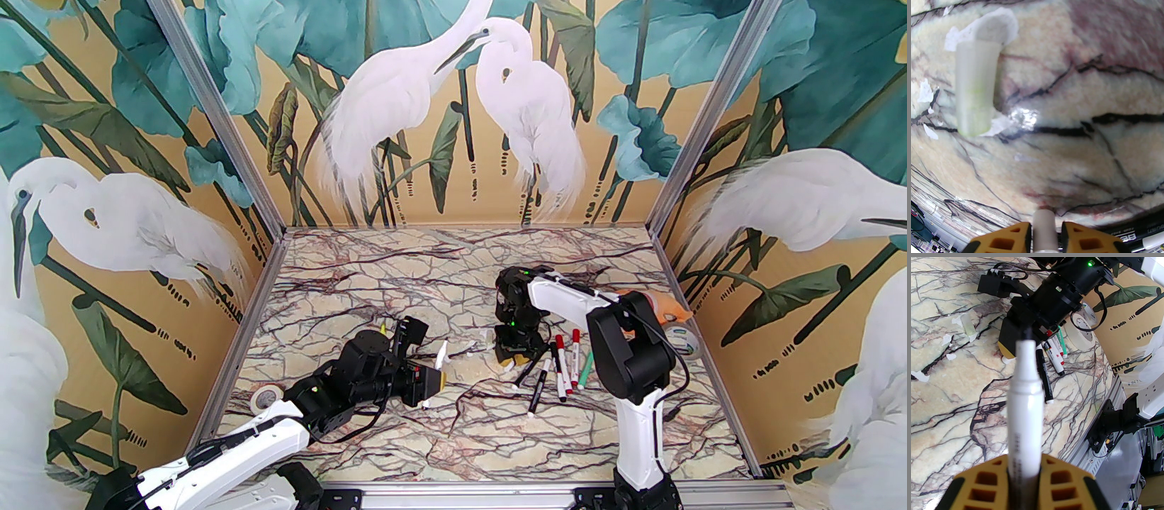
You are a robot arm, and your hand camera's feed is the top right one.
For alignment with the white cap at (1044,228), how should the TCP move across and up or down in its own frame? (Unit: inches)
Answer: left 0.2 / down 0.3
